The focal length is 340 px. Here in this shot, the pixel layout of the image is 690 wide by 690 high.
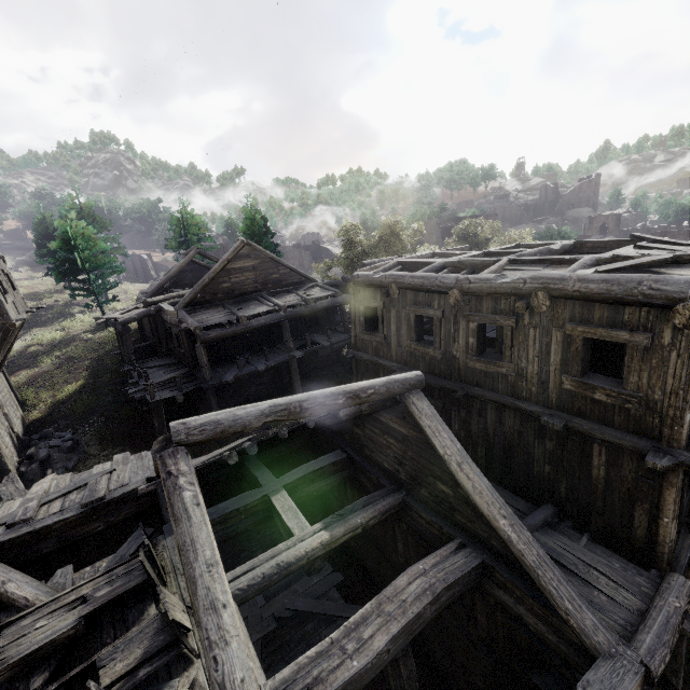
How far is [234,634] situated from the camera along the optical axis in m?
4.01

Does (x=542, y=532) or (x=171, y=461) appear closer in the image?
(x=171, y=461)

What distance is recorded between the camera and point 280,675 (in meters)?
4.86

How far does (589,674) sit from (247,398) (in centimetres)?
1793

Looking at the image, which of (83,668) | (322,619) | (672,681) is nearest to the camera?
(83,668)

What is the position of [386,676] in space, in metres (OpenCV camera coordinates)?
(0.72, 5.73, 5.96)

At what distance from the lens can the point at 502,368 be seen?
8.30 m

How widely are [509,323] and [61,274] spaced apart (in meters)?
34.8

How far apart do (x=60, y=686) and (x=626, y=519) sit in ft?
32.6

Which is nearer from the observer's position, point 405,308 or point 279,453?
point 405,308

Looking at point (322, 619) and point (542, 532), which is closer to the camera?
point (542, 532)

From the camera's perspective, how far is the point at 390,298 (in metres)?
11.0

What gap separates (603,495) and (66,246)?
1467 inches

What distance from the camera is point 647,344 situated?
5930 mm

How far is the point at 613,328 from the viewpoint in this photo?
6.30 metres

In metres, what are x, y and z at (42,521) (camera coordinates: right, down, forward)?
(-7.23, 4.22, 8.25)

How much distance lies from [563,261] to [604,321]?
9.40ft

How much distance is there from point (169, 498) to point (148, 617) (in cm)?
245

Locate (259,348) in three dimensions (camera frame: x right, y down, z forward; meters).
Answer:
(-5.01, 0.22, 20.16)

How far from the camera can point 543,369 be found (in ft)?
24.8

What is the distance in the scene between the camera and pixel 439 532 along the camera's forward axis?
723 cm

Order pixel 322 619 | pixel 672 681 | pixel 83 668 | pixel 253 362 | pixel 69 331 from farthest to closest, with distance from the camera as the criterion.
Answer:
pixel 69 331 > pixel 253 362 > pixel 322 619 > pixel 672 681 > pixel 83 668

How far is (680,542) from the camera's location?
737 cm
